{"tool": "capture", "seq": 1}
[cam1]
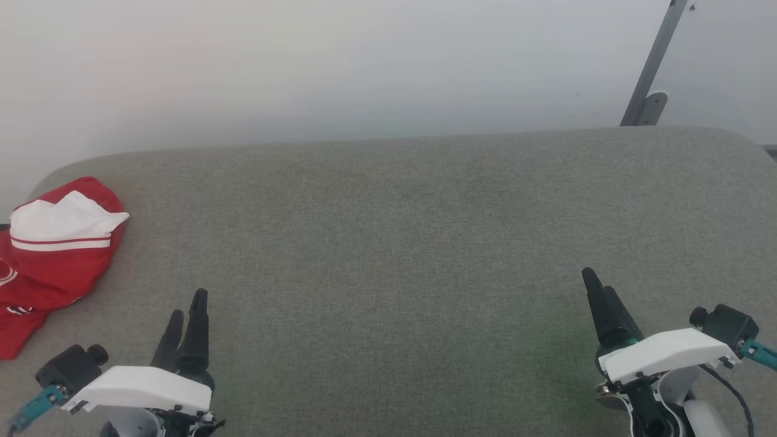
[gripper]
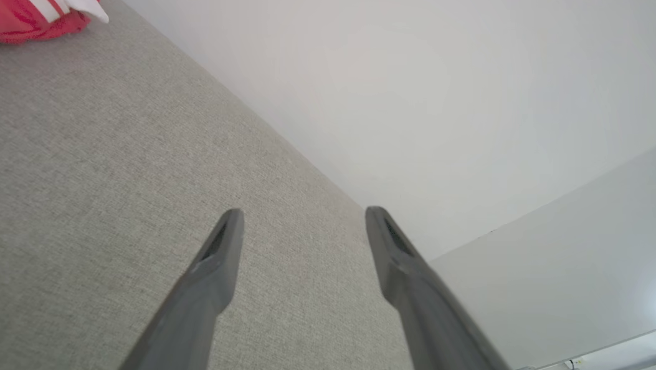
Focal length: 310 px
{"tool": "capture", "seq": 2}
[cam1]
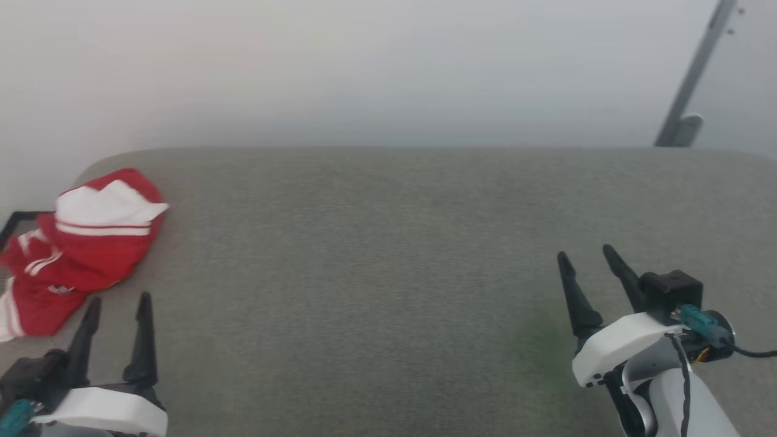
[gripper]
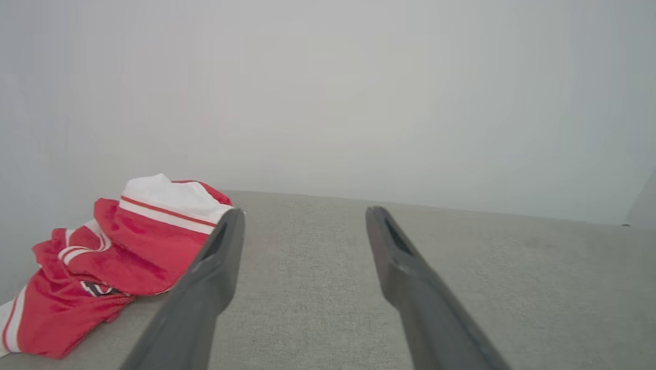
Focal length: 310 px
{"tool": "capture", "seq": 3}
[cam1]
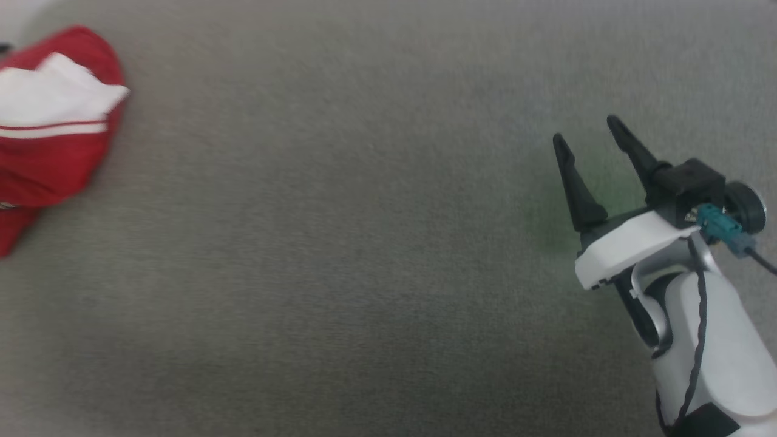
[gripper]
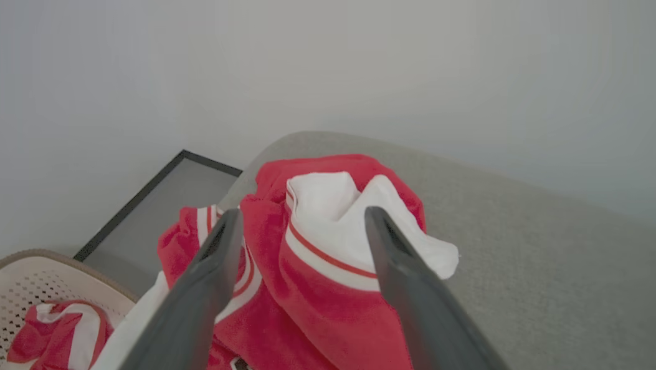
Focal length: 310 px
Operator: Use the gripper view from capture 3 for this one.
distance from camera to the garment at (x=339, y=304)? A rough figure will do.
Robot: 7 inches.
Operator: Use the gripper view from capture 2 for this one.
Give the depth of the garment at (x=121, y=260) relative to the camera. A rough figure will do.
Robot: 10 inches.
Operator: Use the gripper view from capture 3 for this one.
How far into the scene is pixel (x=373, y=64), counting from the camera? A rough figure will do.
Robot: 17 inches.
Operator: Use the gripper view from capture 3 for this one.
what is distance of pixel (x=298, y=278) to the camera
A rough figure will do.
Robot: 7 inches.
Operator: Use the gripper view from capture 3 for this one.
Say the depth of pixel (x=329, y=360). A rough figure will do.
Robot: 7 inches.
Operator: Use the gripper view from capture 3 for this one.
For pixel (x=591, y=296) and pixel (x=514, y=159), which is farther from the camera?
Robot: Pixel (x=514, y=159).
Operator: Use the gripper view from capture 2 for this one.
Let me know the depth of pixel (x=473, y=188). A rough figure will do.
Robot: 26 inches.
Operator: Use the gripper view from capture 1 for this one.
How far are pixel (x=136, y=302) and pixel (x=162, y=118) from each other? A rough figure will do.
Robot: 6 inches.
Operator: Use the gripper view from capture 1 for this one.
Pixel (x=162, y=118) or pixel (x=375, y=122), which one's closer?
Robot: Pixel (x=162, y=118).
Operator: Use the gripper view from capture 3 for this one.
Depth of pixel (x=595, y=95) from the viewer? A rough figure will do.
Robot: 14 inches.
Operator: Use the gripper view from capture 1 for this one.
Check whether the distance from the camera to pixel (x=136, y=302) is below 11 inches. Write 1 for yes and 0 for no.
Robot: 1
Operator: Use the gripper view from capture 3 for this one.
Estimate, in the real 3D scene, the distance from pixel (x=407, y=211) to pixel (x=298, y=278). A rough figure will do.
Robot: 4 inches.
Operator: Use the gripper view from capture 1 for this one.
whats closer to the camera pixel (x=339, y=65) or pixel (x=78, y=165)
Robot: Pixel (x=78, y=165).
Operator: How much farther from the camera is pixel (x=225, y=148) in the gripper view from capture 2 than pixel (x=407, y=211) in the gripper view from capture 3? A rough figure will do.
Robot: 14 inches.
